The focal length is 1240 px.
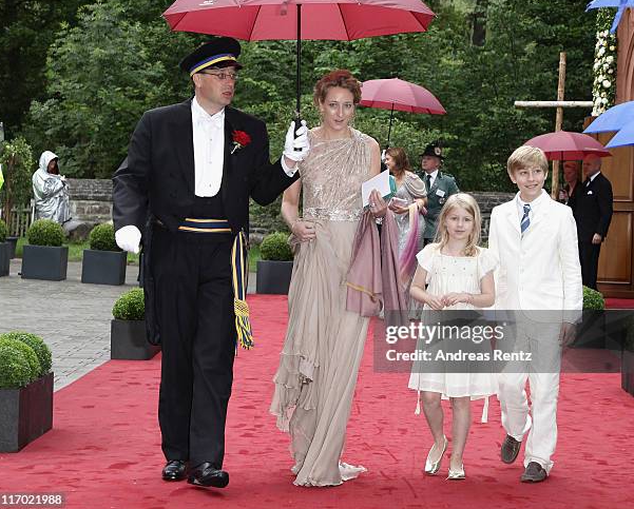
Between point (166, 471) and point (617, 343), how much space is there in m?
6.22

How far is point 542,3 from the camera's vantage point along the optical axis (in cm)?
3117

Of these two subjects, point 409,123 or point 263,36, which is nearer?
point 263,36

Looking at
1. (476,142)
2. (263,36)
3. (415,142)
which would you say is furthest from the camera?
(476,142)

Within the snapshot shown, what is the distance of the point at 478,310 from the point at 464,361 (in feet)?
0.95

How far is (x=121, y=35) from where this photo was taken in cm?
3132

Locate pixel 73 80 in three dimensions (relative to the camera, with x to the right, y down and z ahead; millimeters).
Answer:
(-6224, -4446, 31603)

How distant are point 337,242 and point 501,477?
4.97 feet

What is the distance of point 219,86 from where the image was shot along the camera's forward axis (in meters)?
6.30

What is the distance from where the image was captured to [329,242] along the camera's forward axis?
652 cm

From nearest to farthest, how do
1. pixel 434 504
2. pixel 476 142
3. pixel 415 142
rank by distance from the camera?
pixel 434 504
pixel 415 142
pixel 476 142

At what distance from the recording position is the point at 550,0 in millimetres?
31448

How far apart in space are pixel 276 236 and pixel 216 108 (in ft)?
39.7

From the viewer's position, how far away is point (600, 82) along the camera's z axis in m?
19.4

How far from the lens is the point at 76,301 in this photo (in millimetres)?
16183

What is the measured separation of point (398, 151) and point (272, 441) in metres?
6.26

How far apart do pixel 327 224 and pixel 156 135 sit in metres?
1.01

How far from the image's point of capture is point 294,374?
255 inches

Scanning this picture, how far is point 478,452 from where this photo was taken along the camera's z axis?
23.7 feet

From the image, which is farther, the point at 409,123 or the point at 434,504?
the point at 409,123

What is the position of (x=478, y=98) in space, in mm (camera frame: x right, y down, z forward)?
(4108, -3974, 31507)

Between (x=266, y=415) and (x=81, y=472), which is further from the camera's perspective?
(x=266, y=415)

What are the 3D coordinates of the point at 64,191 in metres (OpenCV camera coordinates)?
(-5.06, -1.27, 24.85)
